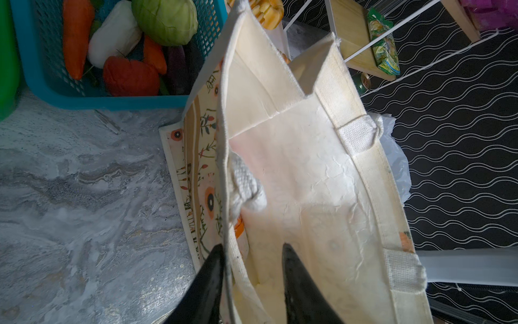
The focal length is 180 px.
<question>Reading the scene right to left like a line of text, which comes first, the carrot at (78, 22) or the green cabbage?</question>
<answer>the green cabbage</answer>
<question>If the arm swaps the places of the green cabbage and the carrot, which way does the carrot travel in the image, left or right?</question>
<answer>right</answer>
